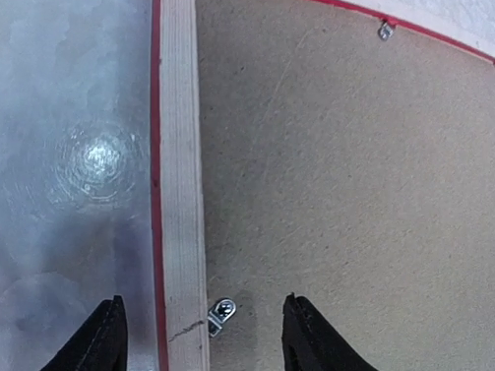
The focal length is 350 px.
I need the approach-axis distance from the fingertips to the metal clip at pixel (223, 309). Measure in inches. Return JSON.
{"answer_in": 0.8}
